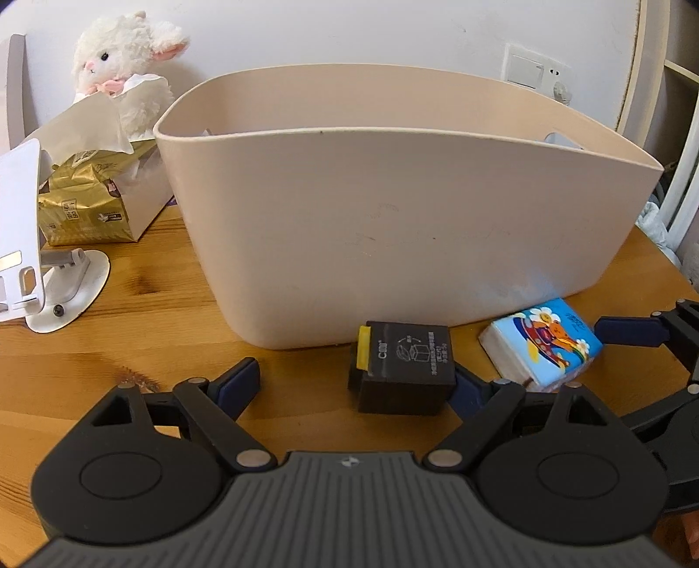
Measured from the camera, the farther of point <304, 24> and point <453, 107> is point <304, 24>.
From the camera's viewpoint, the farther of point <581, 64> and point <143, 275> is point <581, 64>.
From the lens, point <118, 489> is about 40 millimeters away.
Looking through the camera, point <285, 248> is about 106 millimeters away.
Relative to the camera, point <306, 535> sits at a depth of 39 millimeters.
